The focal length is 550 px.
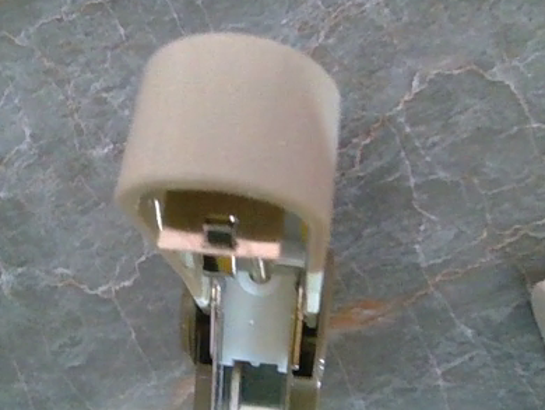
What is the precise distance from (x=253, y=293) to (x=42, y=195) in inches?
2.33

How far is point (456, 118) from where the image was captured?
0.378ft

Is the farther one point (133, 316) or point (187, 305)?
point (133, 316)

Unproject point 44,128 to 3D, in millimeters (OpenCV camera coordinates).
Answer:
(-52, -18, 124)

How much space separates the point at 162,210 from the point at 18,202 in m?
0.085

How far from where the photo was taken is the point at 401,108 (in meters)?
0.116

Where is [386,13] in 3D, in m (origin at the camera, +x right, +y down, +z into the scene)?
(0.023, -0.039, 0.115)

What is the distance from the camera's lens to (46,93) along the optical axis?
12.3 centimetres

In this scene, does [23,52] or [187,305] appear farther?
[23,52]

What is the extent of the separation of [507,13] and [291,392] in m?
0.086

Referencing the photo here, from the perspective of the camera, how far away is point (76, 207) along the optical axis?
0.124 meters

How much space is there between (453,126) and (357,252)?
0.107 feet

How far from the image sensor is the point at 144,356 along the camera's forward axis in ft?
0.412

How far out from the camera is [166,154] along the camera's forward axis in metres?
0.049

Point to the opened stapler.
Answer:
(234, 101)

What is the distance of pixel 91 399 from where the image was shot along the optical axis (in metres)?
0.128

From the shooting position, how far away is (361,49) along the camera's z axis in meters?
0.116
